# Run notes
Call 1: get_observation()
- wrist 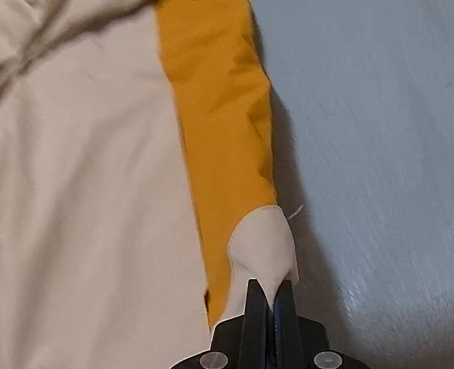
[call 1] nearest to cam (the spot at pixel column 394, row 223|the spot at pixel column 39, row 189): The spot at pixel column 394, row 223.
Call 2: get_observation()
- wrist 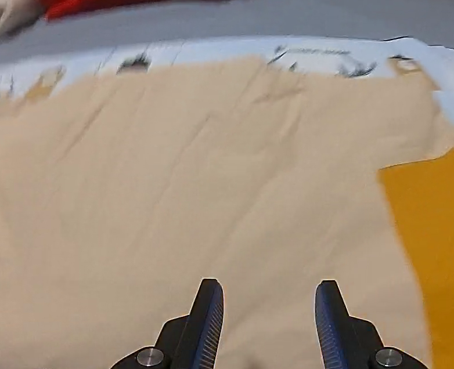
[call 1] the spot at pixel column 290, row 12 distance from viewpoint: 32cm.
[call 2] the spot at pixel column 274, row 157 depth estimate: 35cm.
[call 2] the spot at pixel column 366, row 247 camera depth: 29cm.
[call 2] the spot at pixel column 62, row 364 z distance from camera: 22cm.
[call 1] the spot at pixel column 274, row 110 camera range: 28cm.
